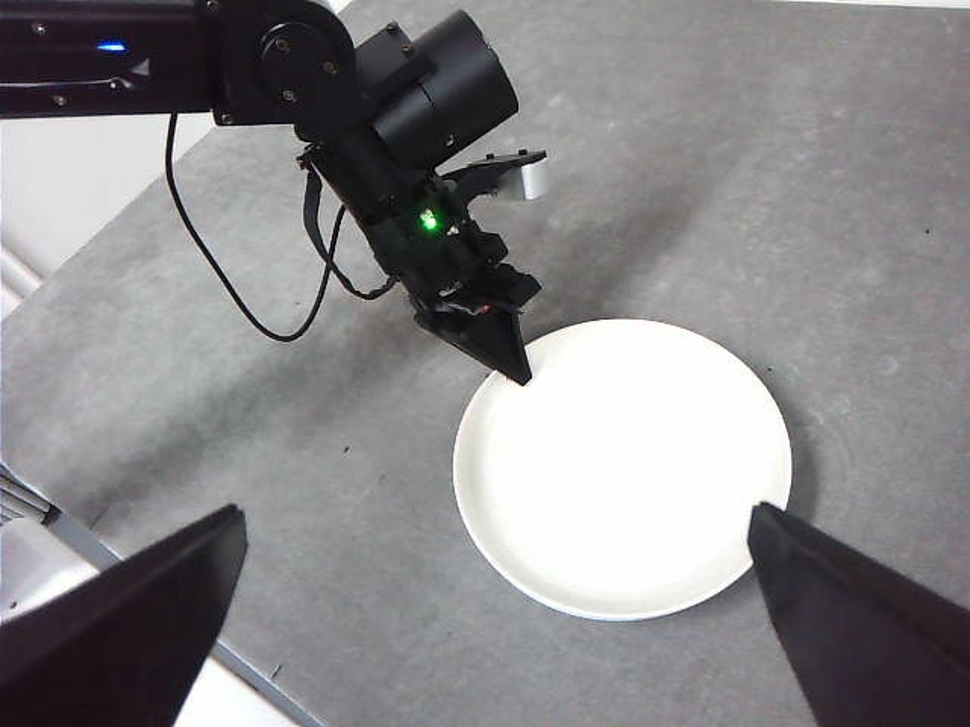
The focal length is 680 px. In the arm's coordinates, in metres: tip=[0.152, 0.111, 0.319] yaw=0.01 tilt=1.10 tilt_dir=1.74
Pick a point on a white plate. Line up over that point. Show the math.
White plate: pixel (622, 468)
Going straight down, the gripper lands: below the image
Offset right in the image ≈ -0.002 m
Offset up in the image ≈ 0.178 m
Image right, in the arm's axes = (cos(yaw), sin(yaw)) = (cos(0.01), sin(0.01)) = (1.000, 0.010)
Image up, in the arm's axes = (-sin(yaw), cos(yaw)) = (-0.010, 1.000)
Move = offset right × image right + offset up × image up = -0.002 × (1.000, 0.010) + 0.178 × (-0.010, 1.000) = (-0.004, 0.178) m
Goal = tip + move = (0.152, 0.111) + (-0.004, 0.178) = (0.148, 0.289) m
Distance to move = √((-0.004)² + 0.178²) = 0.178 m
Lined up to begin with (within 0.02 m)? 0.178 ≥ 0.02, so no
